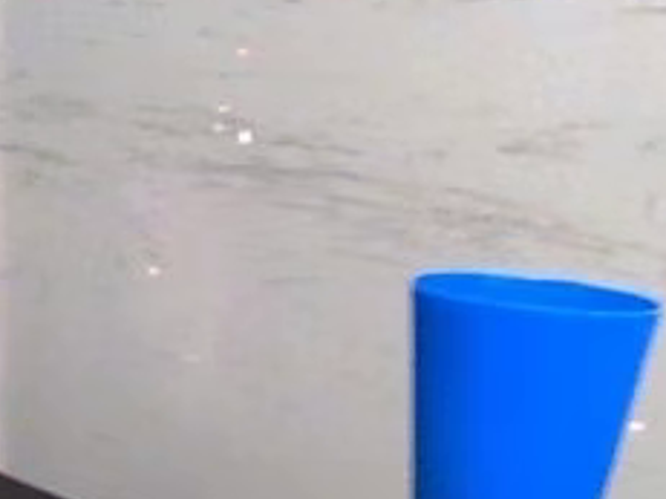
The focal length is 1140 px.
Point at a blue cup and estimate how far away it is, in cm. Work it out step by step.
Pixel: (523, 361)
Edges: (416, 437), (616, 457)
Span in pixels = sqrt((616 - 416)^2 + (457 - 437)^2) = 201 px
Physical span ≈ 5.0 cm
Distance = focal length * physical span / span in pixels = 1140 * 5.0 / 201 = 28.4 cm
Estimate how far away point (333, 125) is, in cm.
79.8
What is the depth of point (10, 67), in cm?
101.1
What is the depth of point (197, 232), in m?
0.90
